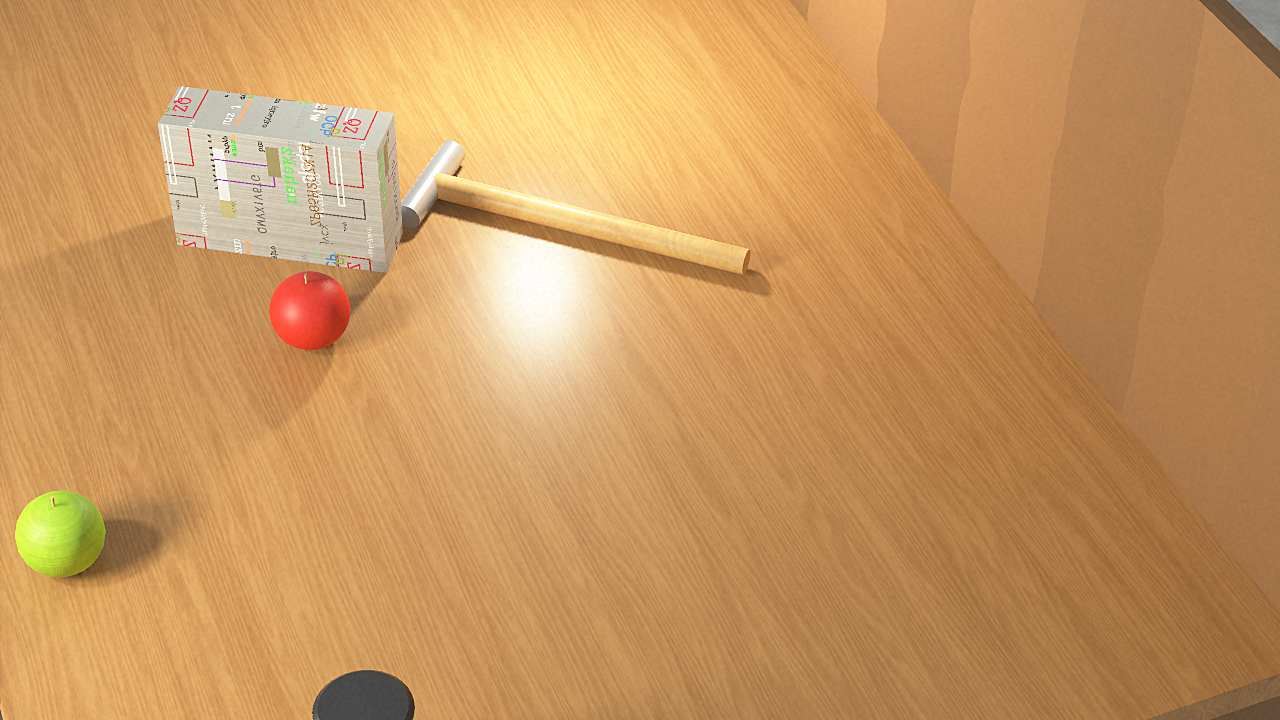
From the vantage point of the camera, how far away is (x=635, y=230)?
219.9cm

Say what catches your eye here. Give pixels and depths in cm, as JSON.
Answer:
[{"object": "box", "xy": [282, 178], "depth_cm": 212.8}]

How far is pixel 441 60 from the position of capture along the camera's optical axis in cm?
243.7

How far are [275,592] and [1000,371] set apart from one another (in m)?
0.68

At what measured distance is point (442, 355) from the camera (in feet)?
6.90

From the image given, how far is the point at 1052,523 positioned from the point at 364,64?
2.996ft

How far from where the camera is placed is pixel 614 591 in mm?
1898

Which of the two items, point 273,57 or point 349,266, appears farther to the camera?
point 273,57

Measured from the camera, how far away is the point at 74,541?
186.2 centimetres

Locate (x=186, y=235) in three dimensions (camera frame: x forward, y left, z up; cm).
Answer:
(220.0, 43.2, 11.9)

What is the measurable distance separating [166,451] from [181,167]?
29.1 centimetres

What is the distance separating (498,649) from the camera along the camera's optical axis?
1.85 m

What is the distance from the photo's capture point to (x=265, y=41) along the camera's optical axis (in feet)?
8.06

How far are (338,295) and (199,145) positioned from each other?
0.20 metres

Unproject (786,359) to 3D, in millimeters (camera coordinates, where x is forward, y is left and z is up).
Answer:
(2105, -134, 0)

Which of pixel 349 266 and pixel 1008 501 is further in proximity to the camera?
pixel 349 266

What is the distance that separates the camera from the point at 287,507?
196.2 cm

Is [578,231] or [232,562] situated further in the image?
[578,231]
